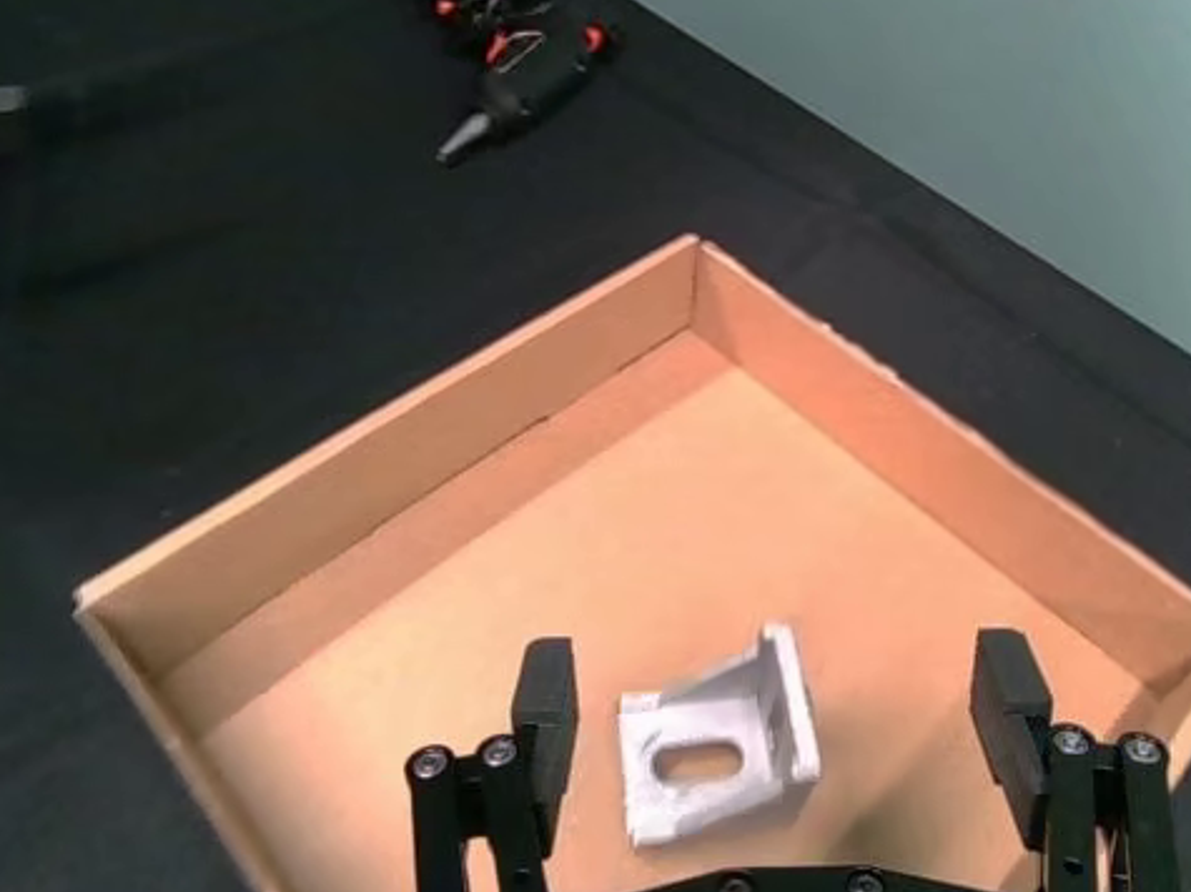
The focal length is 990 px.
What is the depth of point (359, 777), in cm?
23.7
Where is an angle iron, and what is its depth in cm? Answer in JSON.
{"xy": [715, 737], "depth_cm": 24.4}
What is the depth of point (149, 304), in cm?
33.6
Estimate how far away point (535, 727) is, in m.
0.141
